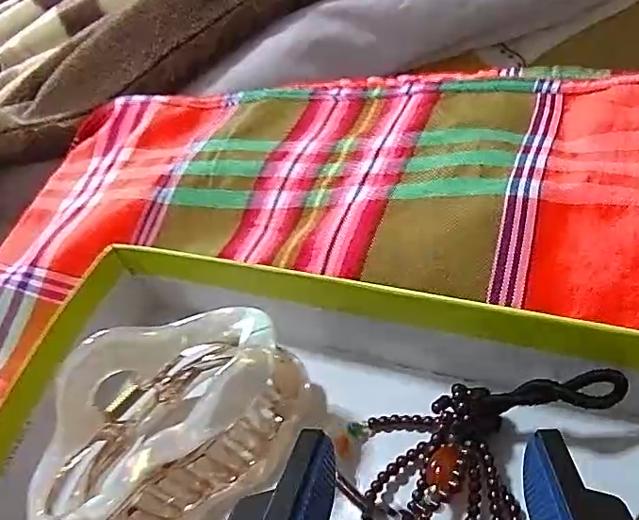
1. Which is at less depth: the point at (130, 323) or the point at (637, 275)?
point at (637, 275)
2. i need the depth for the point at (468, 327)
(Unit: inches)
5.4
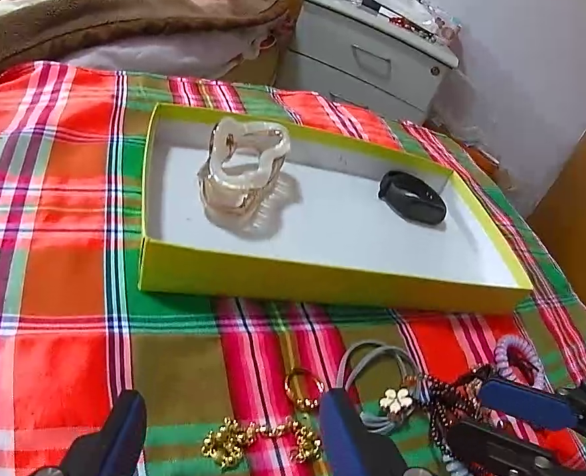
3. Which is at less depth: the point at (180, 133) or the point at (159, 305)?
point at (159, 305)
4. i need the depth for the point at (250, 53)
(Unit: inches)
34.6
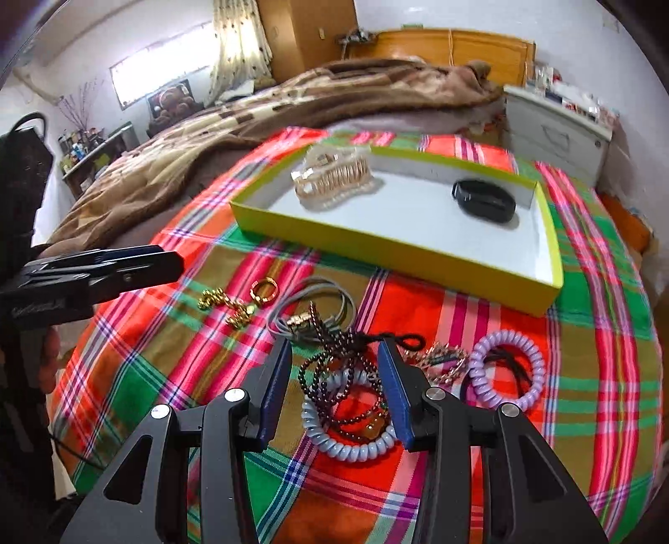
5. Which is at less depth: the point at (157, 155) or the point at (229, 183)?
point at (229, 183)
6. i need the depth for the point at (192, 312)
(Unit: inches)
7.3
